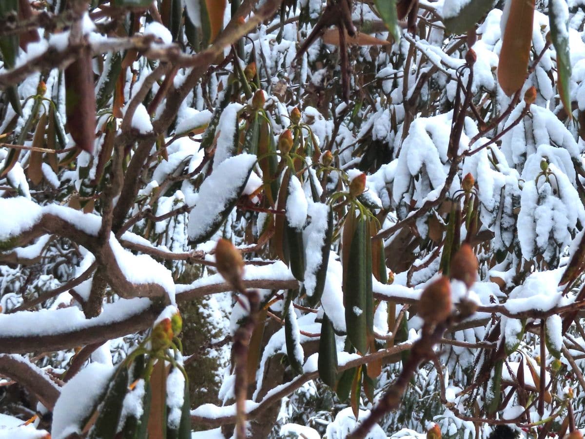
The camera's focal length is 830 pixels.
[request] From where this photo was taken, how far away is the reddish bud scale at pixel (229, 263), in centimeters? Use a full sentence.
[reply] Relative to the camera, the reddish bud scale at pixel (229, 263) sits at a depth of 43.7 centimeters.
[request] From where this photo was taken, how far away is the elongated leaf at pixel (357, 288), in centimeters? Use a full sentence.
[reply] Relative to the camera, the elongated leaf at pixel (357, 288) sits at a depth of 83.4 centimeters.
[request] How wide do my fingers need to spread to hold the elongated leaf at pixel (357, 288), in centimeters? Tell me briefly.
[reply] The elongated leaf at pixel (357, 288) measures 2.7 centimeters across.
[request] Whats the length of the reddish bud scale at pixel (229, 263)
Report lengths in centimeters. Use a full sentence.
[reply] The longest measurement of the reddish bud scale at pixel (229, 263) is around 2.8 centimeters.
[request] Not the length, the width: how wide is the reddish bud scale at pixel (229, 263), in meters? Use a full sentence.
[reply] The reddish bud scale at pixel (229, 263) is approximately 0.015 meters in width.
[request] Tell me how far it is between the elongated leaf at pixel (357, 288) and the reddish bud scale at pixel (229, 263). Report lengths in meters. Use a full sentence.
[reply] The elongated leaf at pixel (357, 288) and the reddish bud scale at pixel (229, 263) sit about 0.412 meters from each other.
